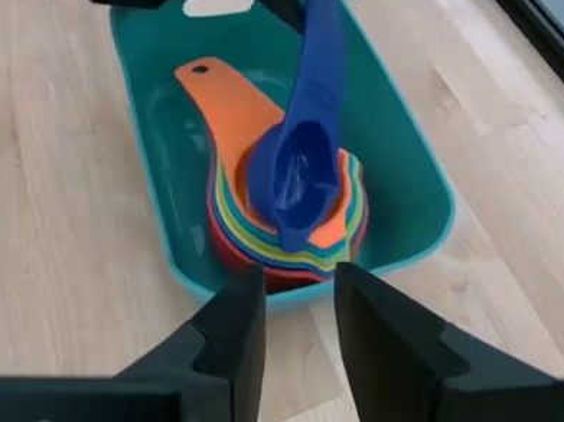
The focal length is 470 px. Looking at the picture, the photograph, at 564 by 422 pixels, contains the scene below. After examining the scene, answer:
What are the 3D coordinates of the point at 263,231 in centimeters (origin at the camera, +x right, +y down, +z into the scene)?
(-0.9, 0.9, 21.3)

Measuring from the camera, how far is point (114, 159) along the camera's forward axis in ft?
0.96

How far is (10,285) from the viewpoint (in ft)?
0.80

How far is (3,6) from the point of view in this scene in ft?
1.10

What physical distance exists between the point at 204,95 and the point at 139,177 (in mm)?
80

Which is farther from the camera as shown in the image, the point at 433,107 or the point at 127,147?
the point at 433,107

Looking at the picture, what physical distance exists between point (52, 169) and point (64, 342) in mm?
109

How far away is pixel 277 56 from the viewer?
0.32 metres

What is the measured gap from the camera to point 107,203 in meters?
0.28

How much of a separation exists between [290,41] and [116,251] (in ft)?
0.58

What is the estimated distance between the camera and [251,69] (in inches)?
12.65

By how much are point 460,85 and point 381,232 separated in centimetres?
18.3

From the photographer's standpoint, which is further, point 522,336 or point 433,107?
point 433,107

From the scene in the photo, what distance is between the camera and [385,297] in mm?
85

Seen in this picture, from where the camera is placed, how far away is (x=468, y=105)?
0.37 meters

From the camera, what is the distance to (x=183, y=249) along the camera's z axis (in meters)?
0.27

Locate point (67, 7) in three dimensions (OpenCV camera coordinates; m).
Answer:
(-0.167, -0.158, 0.345)

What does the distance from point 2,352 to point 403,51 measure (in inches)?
14.05

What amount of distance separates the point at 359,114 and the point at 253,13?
3.86 inches

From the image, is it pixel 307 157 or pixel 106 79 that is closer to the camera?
pixel 307 157

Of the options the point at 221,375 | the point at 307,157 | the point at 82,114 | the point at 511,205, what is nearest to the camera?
the point at 221,375

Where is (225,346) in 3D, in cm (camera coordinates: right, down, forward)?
(-0.8, 1.9, 6.5)

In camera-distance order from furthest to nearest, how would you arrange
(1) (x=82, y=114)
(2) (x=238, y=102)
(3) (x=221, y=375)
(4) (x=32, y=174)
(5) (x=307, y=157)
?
(1) (x=82, y=114) → (4) (x=32, y=174) → (2) (x=238, y=102) → (5) (x=307, y=157) → (3) (x=221, y=375)
